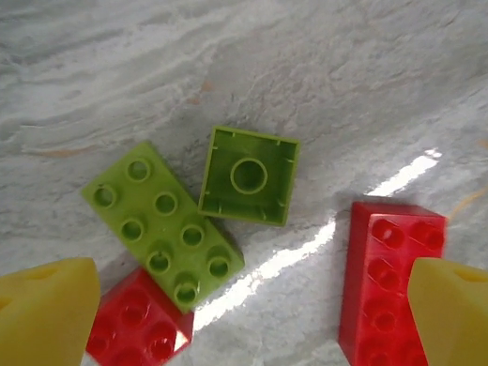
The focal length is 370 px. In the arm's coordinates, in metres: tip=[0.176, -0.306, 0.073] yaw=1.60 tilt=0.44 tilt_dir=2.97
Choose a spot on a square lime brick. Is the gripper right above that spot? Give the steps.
Square lime brick: pixel (249, 176)
Spot straight below the gripper: (239, 222)
Gap right in the image ≈ 0.003 m
Gap up in the image ≈ 0.022 m
Image right, in the arm's axes = (cos(yaw), sin(yaw)) = (cos(1.60), sin(1.60)) = (-0.029, 1.000)
Image up, in the arm's axes = (-sin(yaw), cos(yaw)) = (-1.000, -0.029)
Move = gap right * image right + gap up * image up = 0.003 * (-0.029, 1.000) + 0.022 * (-1.000, -0.029) = (-0.022, 0.002) m
Goal = tip + move = (0.176, -0.306) + (-0.022, 0.002) = (0.154, -0.304) m
Distance to move = sqrt((-0.022)^2 + 0.002^2) = 0.022 m
Lined up (within 0.02 m)? 0.022 >= 0.02, so no
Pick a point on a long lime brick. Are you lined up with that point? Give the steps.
Long lime brick: pixel (163, 235)
Spot straight below the gripper: (239, 222)
Gap right in the image ≈ -0.030 m
Gap up in the image ≈ -0.001 m
Image right, in the arm's axes = (cos(yaw), sin(yaw)) = (cos(1.60), sin(1.60)) = (-0.029, 1.000)
Image up, in the arm's axes = (-sin(yaw), cos(yaw)) = (-1.000, -0.029)
Move = gap right * image right + gap up * image up = -0.030 * (-0.029, 1.000) + (-0.001) * (-1.000, -0.029) = (0.002, -0.030) m
Goal = tip + move = (0.176, -0.306) + (0.002, -0.030) = (0.178, -0.336) m
Distance to move = sqrt(0.002^2 + (-0.030)^2) = 0.030 m
Lined up (within 0.02 m)? 0.030 >= 0.02, so no
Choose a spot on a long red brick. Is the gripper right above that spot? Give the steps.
Long red brick: pixel (388, 282)
Spot straight below the gripper: (239, 222)
Gap right in the image ≈ 0.056 m
Gap up in the image ≈ -0.020 m
Image right, in the arm's axes = (cos(yaw), sin(yaw)) = (cos(1.60), sin(1.60)) = (-0.029, 1.000)
Image up, in the arm's axes = (-sin(yaw), cos(yaw)) = (-1.000, -0.029)
Move = gap right * image right + gap up * image up = 0.056 * (-0.029, 1.000) + (-0.020) * (-1.000, -0.029) = (0.018, 0.057) m
Goal = tip + move = (0.176, -0.306) + (0.018, 0.057) = (0.194, -0.249) m
Distance to move = sqrt(0.018^2 + 0.057^2) = 0.060 m
Lined up (within 0.02 m)? 0.060 >= 0.02, so no
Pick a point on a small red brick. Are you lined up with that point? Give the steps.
Small red brick: pixel (139, 328)
Spot straight below the gripper: (239, 222)
Gap right in the image ≈ -0.038 m
Gap up in the image ≈ -0.034 m
Image right, in the arm's axes = (cos(yaw), sin(yaw)) = (cos(1.60), sin(1.60)) = (-0.029, 1.000)
Image up, in the arm's axes = (-sin(yaw), cos(yaw)) = (-1.000, -0.029)
Move = gap right * image right + gap up * image up = -0.038 * (-0.029, 1.000) + (-0.034) * (-1.000, -0.029) = (0.035, -0.037) m
Goal = tip + move = (0.176, -0.306) + (0.035, -0.037) = (0.211, -0.343) m
Distance to move = sqrt(0.035^2 + (-0.037)^2) = 0.051 m
Lined up (within 0.02 m)? 0.051 >= 0.02, so no
